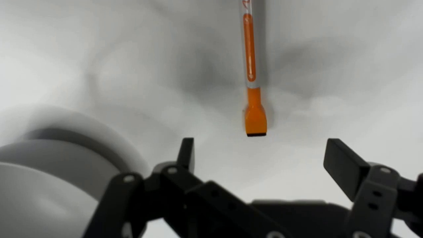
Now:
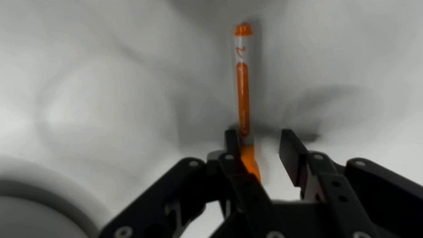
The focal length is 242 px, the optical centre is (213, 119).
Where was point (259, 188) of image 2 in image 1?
on the gripper
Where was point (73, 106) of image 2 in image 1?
[109, 60]
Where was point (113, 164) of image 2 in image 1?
[142, 111]
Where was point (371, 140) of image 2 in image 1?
[363, 82]
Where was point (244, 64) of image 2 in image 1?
[249, 15]
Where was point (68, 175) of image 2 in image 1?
[106, 122]
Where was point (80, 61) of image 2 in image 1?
[114, 20]
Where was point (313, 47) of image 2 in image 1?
out of view
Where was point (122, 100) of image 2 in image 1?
[148, 53]
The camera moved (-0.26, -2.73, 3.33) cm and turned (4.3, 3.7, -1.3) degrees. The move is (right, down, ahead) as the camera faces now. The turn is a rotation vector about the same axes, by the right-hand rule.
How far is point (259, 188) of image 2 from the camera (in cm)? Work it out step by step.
Match in image 1: it moves with the camera, so can't triangulate
Depth by eye ≈ 9.5 cm
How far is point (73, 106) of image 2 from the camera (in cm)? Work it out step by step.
Match in image 1: (109, 60)
Lens distortion: small
Corrected for the turn = (109, 60) rotated by (-4.3, -3.7, 1.3) degrees = (93, 75)
Parallax in y = 75 − 106 = -31 px
Pixels from centre = 75 − 119 = -44 px
Depth = (focal length × move down − pixels from centre × move ahead) / parallax = (242 × (-2.73) − (-44) × 3.33) / (-31) = (-660.66 − (-146.52)) / (-31) = -514.14 / (-31) = 16.6 cm
